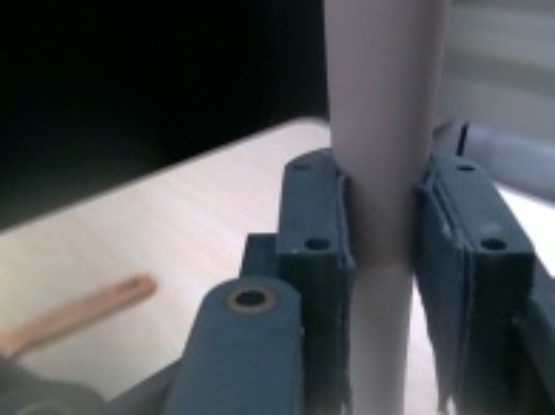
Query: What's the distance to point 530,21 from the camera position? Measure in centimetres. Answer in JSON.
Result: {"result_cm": 146.2}
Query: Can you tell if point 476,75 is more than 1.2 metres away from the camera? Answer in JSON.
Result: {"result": true}
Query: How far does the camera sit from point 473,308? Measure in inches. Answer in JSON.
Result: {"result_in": 3.0}
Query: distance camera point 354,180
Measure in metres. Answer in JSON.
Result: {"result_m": 0.098}
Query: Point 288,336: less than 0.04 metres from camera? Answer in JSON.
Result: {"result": false}
